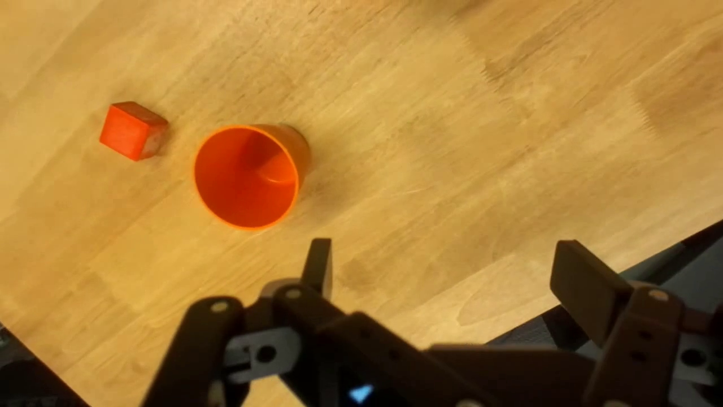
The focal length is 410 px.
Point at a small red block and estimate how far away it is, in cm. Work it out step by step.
Location: (125, 135)
Edges: (121, 154), (145, 108)
Size in the image = √((145 − 121)² + (154 − 108)²) = 52 px
Real size ≈ 4.5 cm
Distance = focal length × real size ÷ size in the image = 410 × 4.5 ÷ 52 = 35.5 cm
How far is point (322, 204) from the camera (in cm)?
38.4
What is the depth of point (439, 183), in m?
0.365
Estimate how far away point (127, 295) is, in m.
0.442
